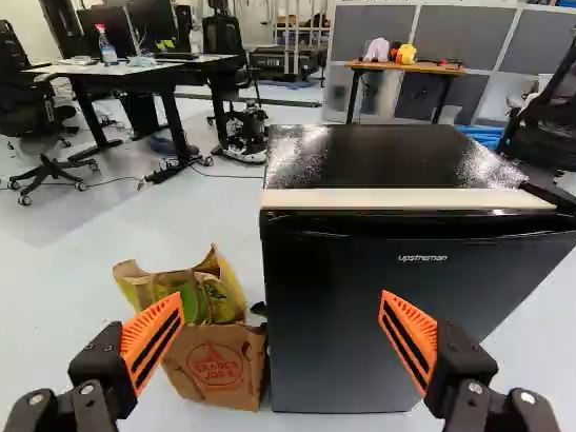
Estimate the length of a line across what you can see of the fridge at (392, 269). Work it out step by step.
Actual span ≈ 44.0 cm
Opposite edges: (263, 269), (553, 269)
Span in the image = 553 − 263 = 290 px
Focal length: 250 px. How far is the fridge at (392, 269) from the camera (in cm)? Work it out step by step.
Depth = focal length × actual span / span in the image = 250 × 44.0 / 290 = 37.9 cm
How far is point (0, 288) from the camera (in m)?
1.196
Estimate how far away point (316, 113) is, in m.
3.619
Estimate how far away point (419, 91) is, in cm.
261.8
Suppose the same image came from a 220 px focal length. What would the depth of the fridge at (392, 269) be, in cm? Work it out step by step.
Depth = focal length × actual span / span in the image = 220 × 44.0 / 290 = 33.4 cm
